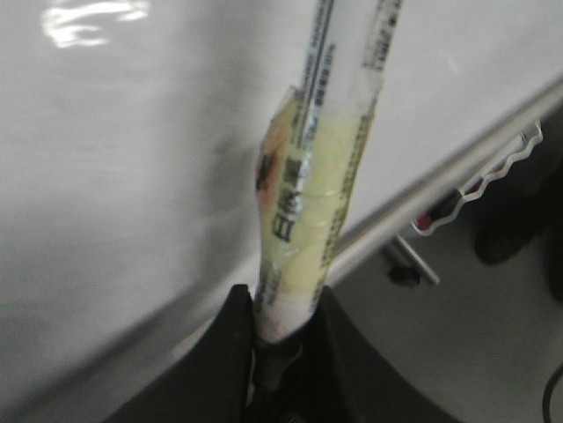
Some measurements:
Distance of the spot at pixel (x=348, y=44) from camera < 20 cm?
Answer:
Yes.
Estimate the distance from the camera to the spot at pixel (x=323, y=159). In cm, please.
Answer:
Approx. 9 cm.
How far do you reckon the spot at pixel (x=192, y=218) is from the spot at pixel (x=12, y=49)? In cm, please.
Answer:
Approx. 7 cm.
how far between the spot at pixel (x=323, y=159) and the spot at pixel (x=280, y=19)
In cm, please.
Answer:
Approx. 7 cm.
